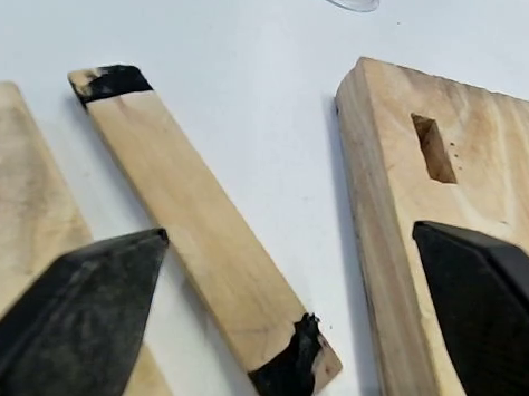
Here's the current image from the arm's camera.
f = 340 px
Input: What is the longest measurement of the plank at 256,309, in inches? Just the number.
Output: 6.4
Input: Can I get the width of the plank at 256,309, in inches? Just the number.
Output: 1.2
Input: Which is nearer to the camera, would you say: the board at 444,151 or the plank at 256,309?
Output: plank
